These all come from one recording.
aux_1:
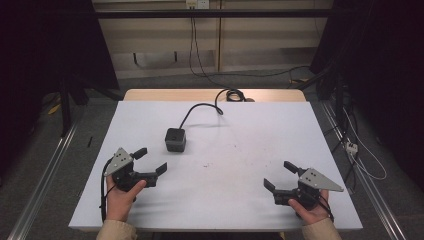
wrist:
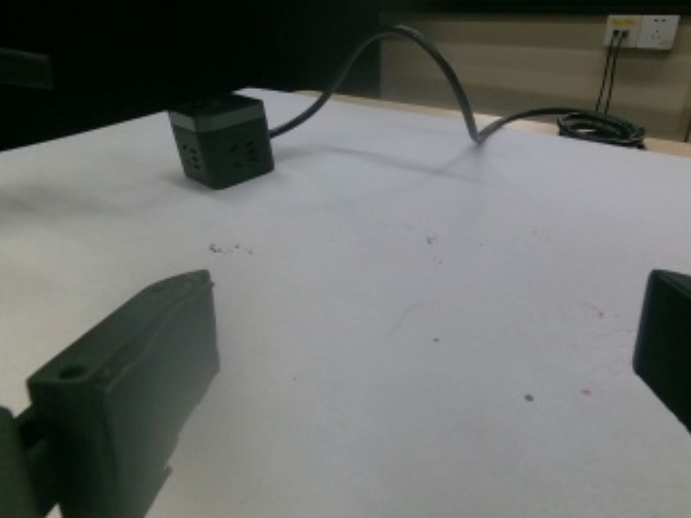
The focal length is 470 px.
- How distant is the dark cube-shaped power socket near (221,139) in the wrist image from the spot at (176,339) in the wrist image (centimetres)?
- Approximately 30.3 cm
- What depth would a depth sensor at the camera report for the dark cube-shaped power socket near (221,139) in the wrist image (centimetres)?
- Approximately 35.5 cm
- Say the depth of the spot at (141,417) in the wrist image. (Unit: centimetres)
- Approximately 6.8 cm
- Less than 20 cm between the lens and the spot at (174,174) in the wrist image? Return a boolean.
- False
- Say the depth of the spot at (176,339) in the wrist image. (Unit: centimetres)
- Approximately 7.7 cm
